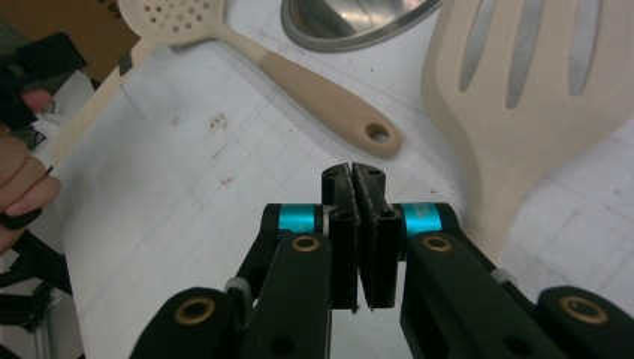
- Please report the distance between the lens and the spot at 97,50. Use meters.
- approximately 1.514 meters
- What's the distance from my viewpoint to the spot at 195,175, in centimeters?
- approximately 23.1 centimeters
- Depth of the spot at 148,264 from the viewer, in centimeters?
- approximately 21.8 centimeters
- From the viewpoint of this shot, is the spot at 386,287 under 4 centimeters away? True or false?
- false
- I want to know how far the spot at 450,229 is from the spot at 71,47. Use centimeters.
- approximately 25.7 centimeters
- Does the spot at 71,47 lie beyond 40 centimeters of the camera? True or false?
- false
